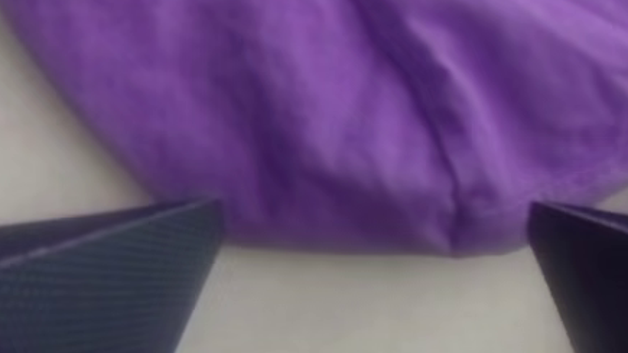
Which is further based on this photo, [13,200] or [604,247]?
[13,200]

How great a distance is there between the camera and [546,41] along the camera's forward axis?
11.8 cm

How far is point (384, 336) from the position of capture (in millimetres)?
162

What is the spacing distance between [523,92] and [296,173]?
6.3 cm

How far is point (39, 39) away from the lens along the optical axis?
129mm

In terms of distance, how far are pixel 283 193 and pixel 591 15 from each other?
0.336 ft

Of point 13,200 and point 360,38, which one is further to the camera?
point 13,200

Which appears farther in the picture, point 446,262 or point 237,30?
point 446,262

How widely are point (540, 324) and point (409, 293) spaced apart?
0.177 feet

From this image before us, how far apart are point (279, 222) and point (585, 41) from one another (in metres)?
0.099

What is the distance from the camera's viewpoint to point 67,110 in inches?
5.84

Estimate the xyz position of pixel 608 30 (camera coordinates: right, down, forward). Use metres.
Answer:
(0.085, -0.040, 0.121)

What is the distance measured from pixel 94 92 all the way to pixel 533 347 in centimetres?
17.2

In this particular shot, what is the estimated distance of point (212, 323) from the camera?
0.519 feet

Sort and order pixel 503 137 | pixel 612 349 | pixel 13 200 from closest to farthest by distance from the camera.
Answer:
1. pixel 612 349
2. pixel 503 137
3. pixel 13 200

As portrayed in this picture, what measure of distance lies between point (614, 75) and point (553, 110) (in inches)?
0.88

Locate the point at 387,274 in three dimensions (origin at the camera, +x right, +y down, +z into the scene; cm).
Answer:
(2.3, 3.2, 15.9)

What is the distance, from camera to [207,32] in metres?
0.126

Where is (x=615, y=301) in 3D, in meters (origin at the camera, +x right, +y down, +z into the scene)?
(0.048, 0.023, 0.068)

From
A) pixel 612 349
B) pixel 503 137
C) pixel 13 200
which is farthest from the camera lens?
pixel 13 200

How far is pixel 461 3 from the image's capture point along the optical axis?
11.8 cm

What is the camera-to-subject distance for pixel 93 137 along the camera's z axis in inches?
5.89

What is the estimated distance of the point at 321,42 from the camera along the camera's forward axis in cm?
12.4
